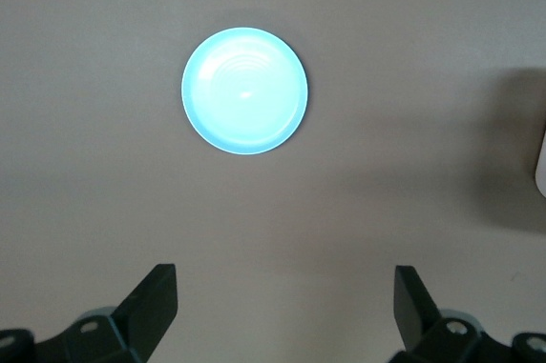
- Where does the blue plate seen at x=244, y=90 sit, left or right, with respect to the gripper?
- Relative to the end effector, the blue plate seen at x=244, y=90 falls on the left.
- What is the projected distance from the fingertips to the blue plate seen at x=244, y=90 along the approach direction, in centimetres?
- In the pointing direction, the distance still to close between the jaws and the blue plate seen at x=244, y=90 is 40.3 centimetres.
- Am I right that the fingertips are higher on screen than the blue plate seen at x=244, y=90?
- No.
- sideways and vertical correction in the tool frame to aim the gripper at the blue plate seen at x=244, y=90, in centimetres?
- The sideways and vertical offset from the gripper's axis to the blue plate seen at x=244, y=90 is 8.6 centimetres to the left and 11.2 centimetres up.
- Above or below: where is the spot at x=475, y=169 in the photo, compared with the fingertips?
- The spot at x=475, y=169 appears above the fingertips in the photo.
